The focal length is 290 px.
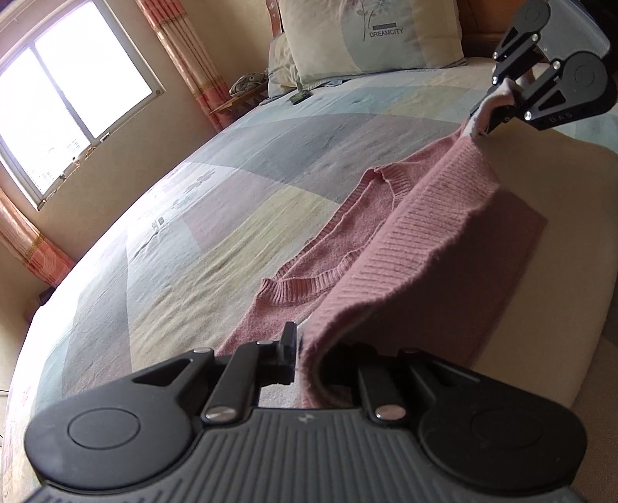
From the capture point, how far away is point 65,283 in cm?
94.6

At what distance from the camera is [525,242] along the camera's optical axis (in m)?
0.183

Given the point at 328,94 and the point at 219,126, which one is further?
the point at 219,126

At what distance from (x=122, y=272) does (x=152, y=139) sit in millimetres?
1791

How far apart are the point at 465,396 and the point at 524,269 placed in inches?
6.77

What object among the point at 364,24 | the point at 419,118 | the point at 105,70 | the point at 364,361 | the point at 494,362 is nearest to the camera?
the point at 364,361

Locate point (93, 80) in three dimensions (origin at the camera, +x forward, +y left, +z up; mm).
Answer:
(1457, 1666, 1417)

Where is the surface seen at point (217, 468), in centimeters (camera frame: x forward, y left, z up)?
(4.3, 1.7, -4.0)

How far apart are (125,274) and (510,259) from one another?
65.9cm

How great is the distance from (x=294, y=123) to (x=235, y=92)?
1104 millimetres

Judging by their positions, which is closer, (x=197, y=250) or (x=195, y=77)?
(x=197, y=250)

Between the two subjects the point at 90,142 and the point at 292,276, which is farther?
the point at 90,142

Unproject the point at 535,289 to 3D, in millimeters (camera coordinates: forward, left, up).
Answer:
(159, -167, -21)

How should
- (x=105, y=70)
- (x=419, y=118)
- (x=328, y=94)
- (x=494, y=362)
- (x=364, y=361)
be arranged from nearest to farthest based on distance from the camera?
(x=364, y=361) < (x=494, y=362) < (x=419, y=118) < (x=328, y=94) < (x=105, y=70)

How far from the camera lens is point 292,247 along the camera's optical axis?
1.081ft

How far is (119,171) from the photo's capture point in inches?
71.20

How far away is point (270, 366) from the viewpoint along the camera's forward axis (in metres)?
0.096

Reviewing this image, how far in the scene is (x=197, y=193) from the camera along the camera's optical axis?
65.7 centimetres

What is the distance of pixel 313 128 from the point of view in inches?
23.05

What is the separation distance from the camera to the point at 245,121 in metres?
1.161

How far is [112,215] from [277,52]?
5.573 feet

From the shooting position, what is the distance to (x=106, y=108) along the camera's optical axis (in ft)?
5.336

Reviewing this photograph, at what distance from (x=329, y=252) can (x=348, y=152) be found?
8.50 inches
